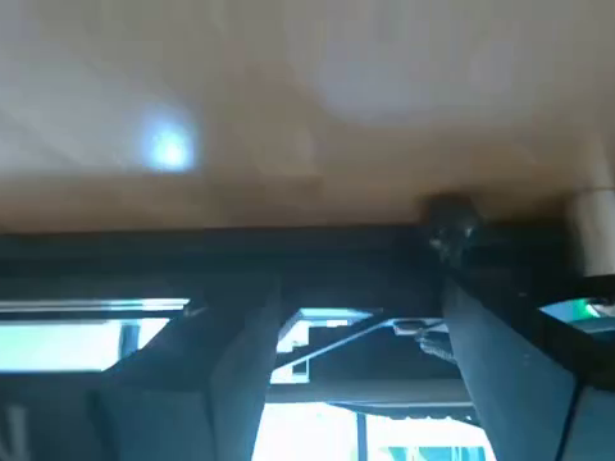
**Question:** between the spot at (17, 182) and the spot at (500, 121) which is further from camera
**Answer:** The spot at (17, 182)

**Question:** Could you estimate how far the spot at (263, 229) is from the camera? A rough figure will do.
**Answer:** 0.12m

**Question:** Is the spot at (215, 99) further back in the scene than the spot at (464, 236)? Return a boolean.
**Answer:** False

